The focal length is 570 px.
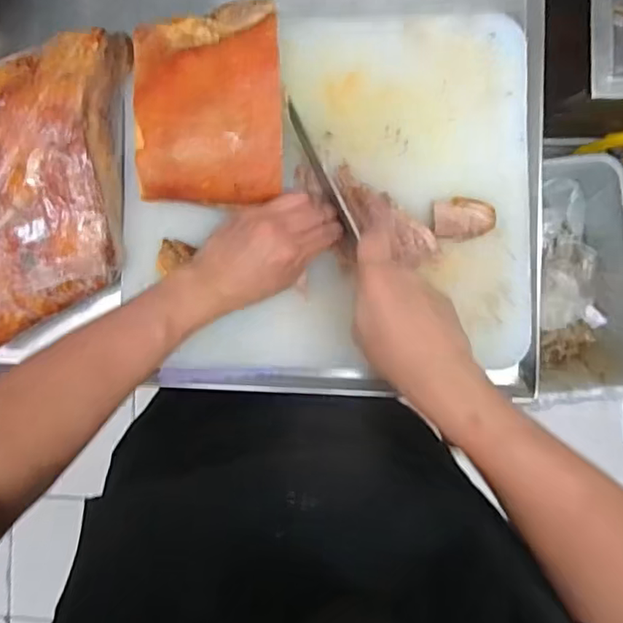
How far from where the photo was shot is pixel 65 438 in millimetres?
394

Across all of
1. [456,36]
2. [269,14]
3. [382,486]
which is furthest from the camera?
[456,36]

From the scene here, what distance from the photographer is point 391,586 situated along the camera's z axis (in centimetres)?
29.7

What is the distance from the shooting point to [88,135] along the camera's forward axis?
491 millimetres

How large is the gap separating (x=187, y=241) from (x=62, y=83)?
0.186 meters

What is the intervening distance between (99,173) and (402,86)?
0.994 ft

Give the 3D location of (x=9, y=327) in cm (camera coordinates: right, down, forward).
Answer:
(-29.0, 1.3, 53.1)

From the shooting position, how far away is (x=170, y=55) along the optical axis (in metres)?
0.472

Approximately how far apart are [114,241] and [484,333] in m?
0.361

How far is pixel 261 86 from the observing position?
1.539ft

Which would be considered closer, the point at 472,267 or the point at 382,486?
the point at 382,486

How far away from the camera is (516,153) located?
1.791ft

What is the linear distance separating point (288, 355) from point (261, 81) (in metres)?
0.279

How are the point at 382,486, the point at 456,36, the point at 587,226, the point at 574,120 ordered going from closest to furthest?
the point at 382,486
the point at 456,36
the point at 587,226
the point at 574,120

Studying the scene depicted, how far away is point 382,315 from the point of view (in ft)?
1.481

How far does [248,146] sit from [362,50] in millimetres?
174

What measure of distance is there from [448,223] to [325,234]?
125 millimetres

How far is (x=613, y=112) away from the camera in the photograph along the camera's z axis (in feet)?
3.667

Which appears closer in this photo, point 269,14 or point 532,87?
point 269,14

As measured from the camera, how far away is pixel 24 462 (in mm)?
361

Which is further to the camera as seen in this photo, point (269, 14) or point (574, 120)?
point (574, 120)

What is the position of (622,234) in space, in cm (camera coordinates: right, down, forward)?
(50.3, -13.4, 96.0)

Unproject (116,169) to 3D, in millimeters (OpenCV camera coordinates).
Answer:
(-191, -140, 525)
